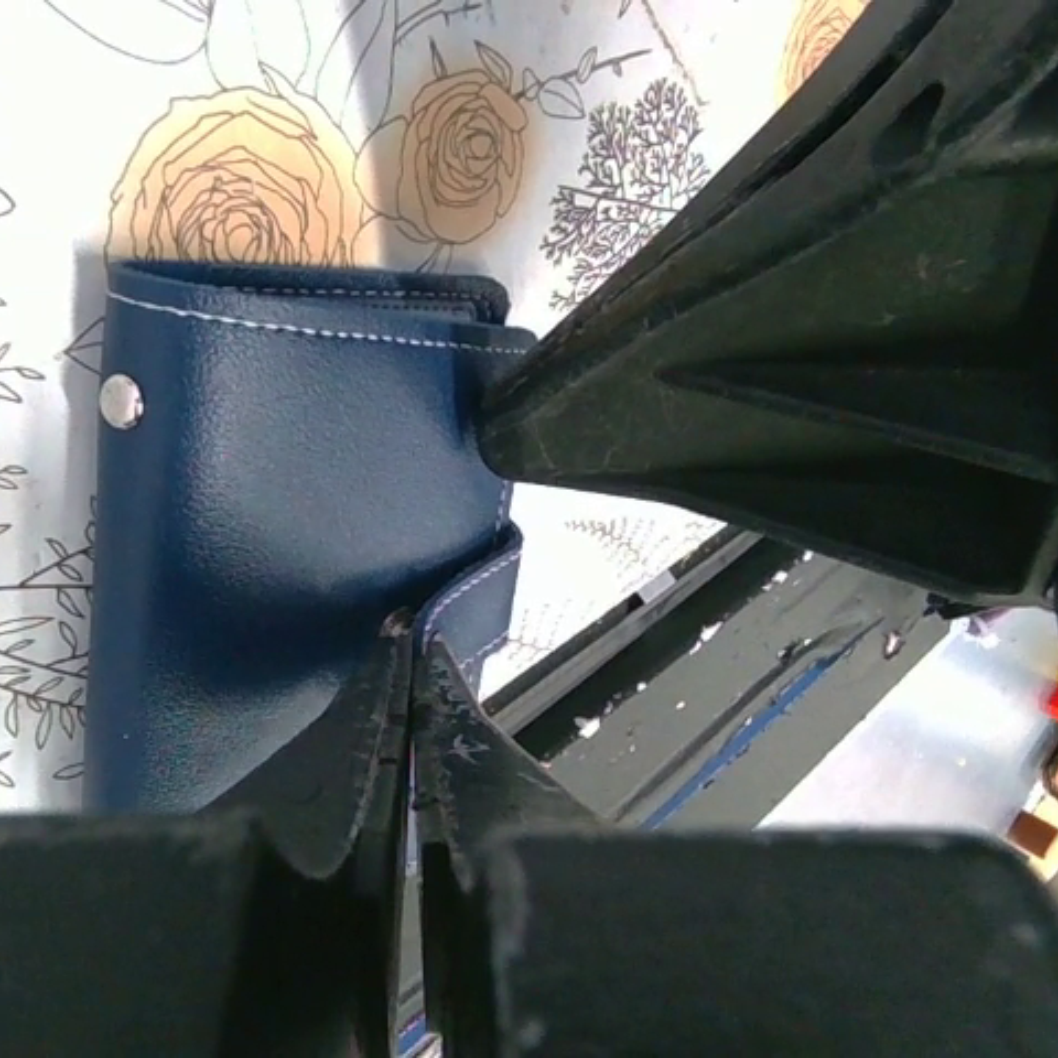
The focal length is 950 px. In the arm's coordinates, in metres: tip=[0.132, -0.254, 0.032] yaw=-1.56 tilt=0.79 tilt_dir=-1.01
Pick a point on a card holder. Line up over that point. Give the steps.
Card holder: at (303, 501)
Going straight down, the gripper lands at: (317, 595)
Error right in the picture ≈ -0.012 m
Error up in the picture ≈ 0.028 m
Picture right, in the arm's axes = (cos(yaw), sin(yaw)) = (cos(-1.56), sin(-1.56)) = (0.011, -1.000)
Picture up, in the arm's axes = (-sin(yaw), cos(yaw)) = (1.000, 0.011)
Move = error right × picture right + error up × picture up = -0.012 × (0.011, -1.000) + 0.028 × (1.000, 0.011) = (0.028, 0.012) m
Target = tip + move = (0.132, -0.254) + (0.028, 0.012) = (0.160, -0.242) m
Distance to move = √(0.028² + 0.012²) = 0.030 m
Lined up already (within 0.02 m)? 0.030 ≥ 0.02, so no
